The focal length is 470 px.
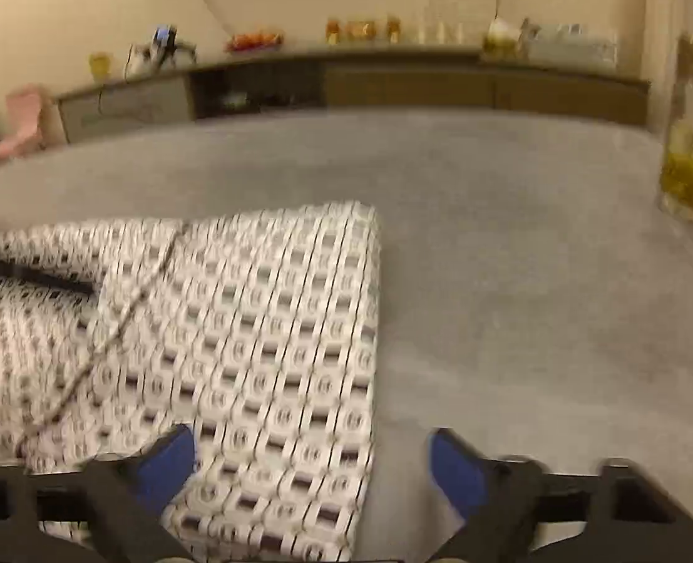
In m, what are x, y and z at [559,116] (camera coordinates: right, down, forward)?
(0.726, -0.574, 1.410)

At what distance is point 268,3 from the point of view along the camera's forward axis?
1594 millimetres

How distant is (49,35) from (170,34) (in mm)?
754

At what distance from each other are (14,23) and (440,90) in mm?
1988

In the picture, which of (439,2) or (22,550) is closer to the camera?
(22,550)

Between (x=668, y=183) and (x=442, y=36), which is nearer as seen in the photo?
(x=668, y=183)

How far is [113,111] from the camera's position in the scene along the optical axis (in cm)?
156.2

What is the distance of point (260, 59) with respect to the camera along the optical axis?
1476 mm

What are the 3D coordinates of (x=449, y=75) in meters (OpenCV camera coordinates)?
(0.337, -0.673, 1.395)

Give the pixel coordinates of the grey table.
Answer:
(537,311)

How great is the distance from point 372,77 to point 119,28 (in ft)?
3.820

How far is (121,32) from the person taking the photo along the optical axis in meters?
1.657

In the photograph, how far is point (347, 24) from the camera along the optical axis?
1.626 m

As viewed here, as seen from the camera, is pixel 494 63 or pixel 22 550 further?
pixel 494 63

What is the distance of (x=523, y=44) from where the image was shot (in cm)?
149.2

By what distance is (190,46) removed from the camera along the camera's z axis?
62.56 inches

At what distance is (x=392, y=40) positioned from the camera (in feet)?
5.283

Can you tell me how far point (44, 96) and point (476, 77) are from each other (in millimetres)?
1951

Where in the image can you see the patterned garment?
(255, 355)
